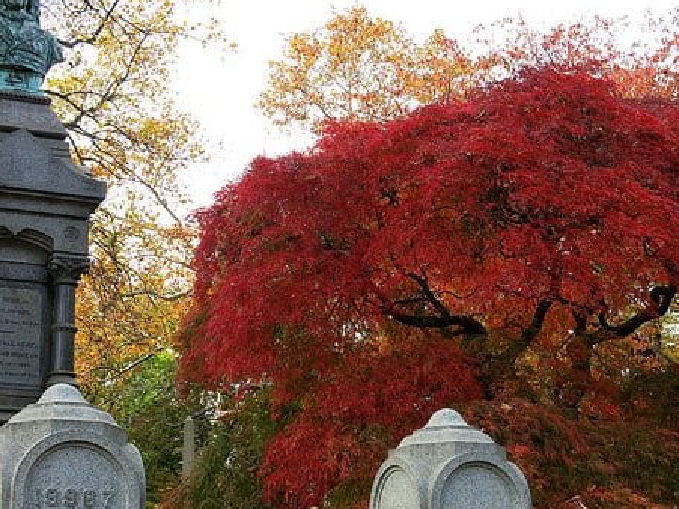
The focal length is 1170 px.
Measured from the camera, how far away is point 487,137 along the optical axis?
37.7 feet

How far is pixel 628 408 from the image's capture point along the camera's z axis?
12.6 metres

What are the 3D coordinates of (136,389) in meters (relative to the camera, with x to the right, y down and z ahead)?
(-5.46, 3.62, 31.30)

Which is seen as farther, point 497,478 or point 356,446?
point 356,446

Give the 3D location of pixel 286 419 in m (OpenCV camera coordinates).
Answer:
(-0.67, 2.09, 14.81)

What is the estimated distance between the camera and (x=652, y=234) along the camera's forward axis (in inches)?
426

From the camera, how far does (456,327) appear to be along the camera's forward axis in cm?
1345

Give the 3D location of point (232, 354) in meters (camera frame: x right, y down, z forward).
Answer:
(-1.11, 1.04, 12.07)

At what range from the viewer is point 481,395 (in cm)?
1163

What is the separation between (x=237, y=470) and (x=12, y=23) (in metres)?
7.20

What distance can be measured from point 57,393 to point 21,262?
536 cm

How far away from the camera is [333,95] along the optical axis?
3011cm

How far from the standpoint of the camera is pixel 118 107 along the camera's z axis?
23956mm

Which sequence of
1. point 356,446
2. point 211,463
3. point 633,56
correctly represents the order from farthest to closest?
point 633,56 > point 211,463 > point 356,446

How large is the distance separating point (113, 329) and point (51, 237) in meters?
11.6

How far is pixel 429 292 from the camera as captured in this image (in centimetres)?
1254

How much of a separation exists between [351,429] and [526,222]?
2.72 m

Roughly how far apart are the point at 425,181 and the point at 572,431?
9.19 ft

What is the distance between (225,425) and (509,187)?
7.94m

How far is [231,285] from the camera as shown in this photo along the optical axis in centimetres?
1194

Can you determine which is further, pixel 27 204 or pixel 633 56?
pixel 633 56

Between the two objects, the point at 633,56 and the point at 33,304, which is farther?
the point at 633,56

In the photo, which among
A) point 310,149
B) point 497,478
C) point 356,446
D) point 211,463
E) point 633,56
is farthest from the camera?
point 633,56
